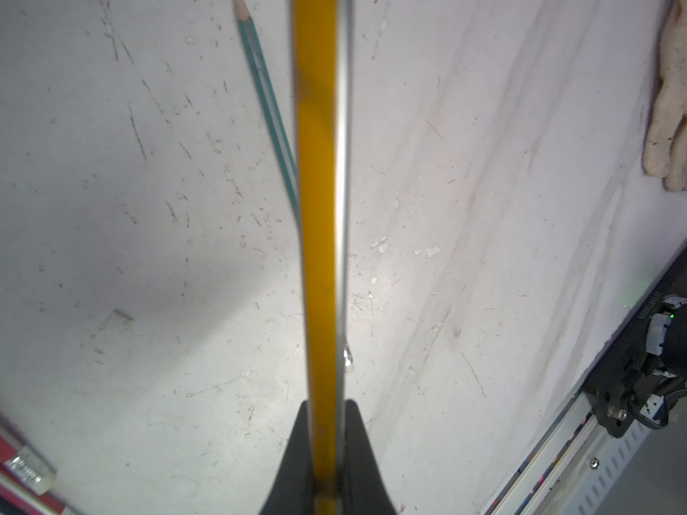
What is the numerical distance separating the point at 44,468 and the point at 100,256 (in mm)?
89

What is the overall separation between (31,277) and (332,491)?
139 millimetres

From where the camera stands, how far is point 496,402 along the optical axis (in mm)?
222

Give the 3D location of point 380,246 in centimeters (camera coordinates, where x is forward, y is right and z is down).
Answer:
(17.1, 2.1, -0.6)

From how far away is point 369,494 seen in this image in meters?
0.062

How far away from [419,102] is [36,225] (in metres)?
0.193

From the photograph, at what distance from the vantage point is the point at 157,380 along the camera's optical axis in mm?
134

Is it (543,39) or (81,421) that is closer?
(81,421)

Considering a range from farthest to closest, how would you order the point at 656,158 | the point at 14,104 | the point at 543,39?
the point at 656,158 → the point at 543,39 → the point at 14,104

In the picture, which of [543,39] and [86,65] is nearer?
[86,65]

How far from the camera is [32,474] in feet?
0.386

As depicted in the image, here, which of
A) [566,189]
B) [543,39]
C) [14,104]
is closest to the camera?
[14,104]

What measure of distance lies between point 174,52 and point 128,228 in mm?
75

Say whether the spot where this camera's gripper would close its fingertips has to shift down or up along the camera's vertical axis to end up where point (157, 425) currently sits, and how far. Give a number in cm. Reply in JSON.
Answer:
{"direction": "down", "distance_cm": 2.6}

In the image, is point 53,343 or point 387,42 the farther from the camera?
point 387,42

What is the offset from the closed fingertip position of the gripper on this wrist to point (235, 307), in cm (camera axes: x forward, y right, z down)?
(4.8, -5.1, -2.6)

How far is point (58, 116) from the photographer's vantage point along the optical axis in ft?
0.361

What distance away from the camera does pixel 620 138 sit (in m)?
0.244

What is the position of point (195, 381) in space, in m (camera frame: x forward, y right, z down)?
(0.140, -0.073, 0.057)

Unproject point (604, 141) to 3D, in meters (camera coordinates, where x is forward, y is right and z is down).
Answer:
(0.237, 0.207, -0.086)

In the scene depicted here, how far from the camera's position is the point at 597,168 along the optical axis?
237 mm

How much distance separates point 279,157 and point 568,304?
0.817ft

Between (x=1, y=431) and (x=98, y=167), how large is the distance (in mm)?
109

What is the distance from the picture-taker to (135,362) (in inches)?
5.11

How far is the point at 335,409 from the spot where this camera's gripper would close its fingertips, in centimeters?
4.4

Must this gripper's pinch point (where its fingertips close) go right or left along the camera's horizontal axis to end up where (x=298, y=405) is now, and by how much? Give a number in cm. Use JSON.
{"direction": "left", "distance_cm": 2.2}

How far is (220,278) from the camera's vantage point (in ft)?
0.457
